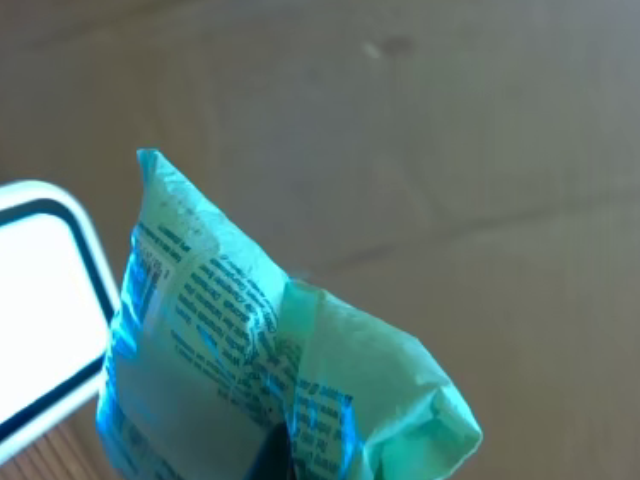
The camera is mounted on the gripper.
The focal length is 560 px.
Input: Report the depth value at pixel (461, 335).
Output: 0.300m
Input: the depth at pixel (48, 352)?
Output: 0.207m
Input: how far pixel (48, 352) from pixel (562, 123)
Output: 0.247m
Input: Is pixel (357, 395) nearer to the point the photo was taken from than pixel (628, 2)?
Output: yep
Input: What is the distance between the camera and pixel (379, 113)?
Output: 0.272m
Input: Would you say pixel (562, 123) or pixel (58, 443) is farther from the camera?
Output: pixel (58, 443)
